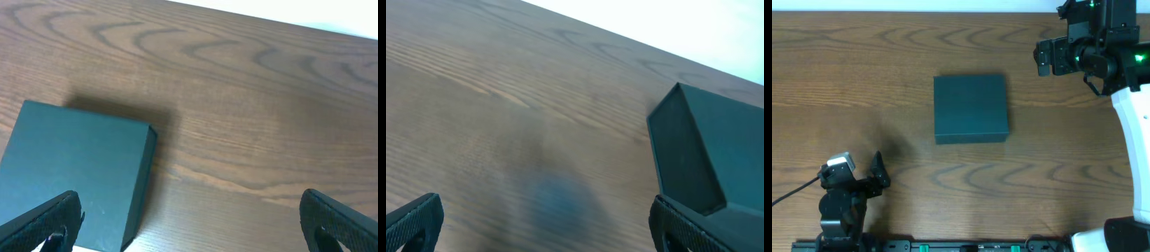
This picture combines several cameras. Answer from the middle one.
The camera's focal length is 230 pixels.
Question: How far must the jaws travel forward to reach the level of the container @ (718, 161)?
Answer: Still 12.3 centimetres.

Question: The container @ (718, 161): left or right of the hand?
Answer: Right, I think.

